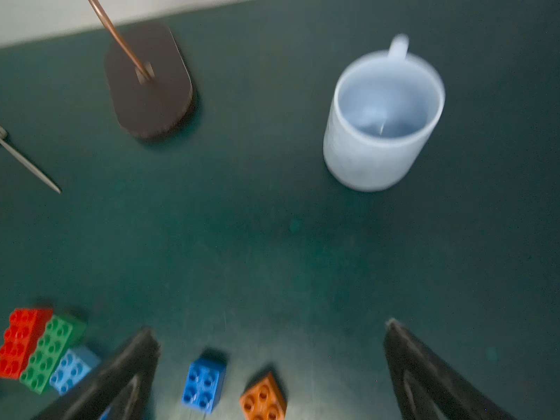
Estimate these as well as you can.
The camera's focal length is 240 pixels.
Looking at this shot, is the blue square brick at (202, 388) on the right side of the fingertips? Answer in JSON. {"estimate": false}
Hey, how would you shift the blue square brick at (202, 388) so it ends up where the orange brick at (261, 401) is? Use the camera's left/right, up/down and forward/back. (Unit: mm) Count right and up and forward as positive. Answer in JSON. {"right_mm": 56, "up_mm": -9, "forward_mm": -4}
